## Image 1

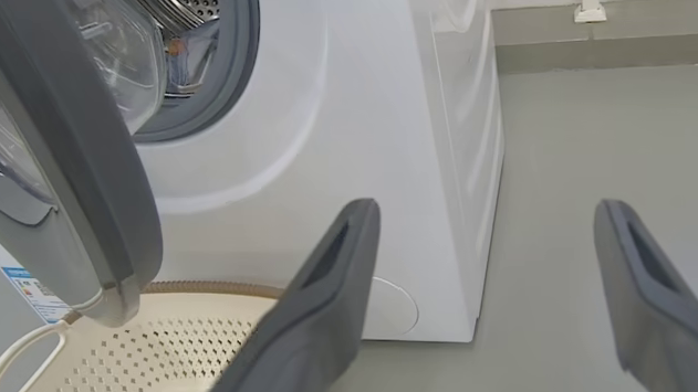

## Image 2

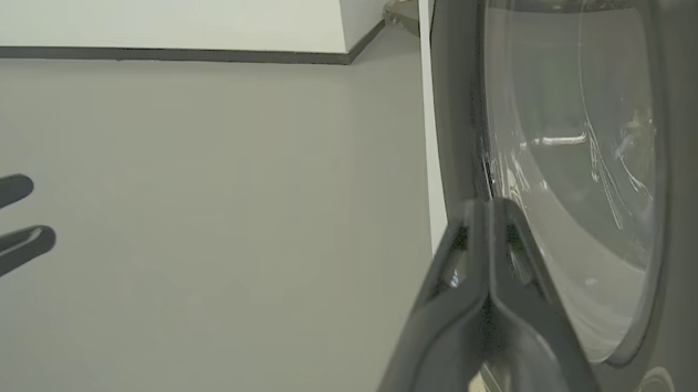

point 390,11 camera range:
190.7 cm
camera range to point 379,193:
105.6 cm
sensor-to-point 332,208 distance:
103.0 cm
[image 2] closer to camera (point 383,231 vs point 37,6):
point 383,231
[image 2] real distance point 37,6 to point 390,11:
112.0 cm
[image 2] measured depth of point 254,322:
82.2 cm
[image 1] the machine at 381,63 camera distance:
39.5 cm
